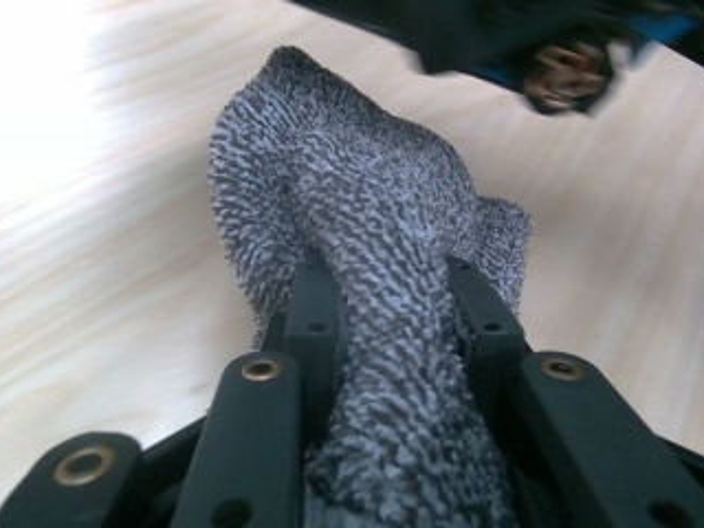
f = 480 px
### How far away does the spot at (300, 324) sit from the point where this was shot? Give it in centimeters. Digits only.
6.6

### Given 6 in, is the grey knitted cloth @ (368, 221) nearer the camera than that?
Yes.

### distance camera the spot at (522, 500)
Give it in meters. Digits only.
0.056

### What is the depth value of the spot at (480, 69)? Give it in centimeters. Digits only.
11.6

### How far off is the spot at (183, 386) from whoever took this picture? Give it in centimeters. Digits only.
13.1

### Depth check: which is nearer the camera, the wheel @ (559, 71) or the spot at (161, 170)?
wheel @ (559, 71)

